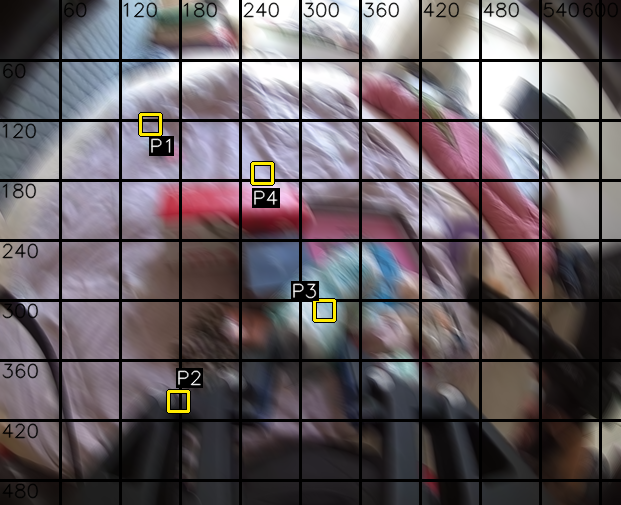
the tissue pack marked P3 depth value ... 10cm
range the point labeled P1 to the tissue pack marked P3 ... 61cm
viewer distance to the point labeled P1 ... 40cm
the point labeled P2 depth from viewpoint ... 7cm
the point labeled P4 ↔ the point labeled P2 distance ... 43cm
